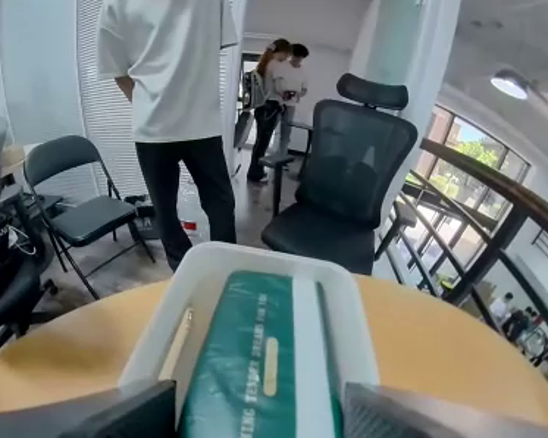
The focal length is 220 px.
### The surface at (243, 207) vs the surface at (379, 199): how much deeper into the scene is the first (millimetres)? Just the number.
1067

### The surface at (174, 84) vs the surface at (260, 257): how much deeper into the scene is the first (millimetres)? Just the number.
490

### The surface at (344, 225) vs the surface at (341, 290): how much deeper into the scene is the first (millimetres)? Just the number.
891

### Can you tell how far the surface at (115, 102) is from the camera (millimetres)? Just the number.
1119

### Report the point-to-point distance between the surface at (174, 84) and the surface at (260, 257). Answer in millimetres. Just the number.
728

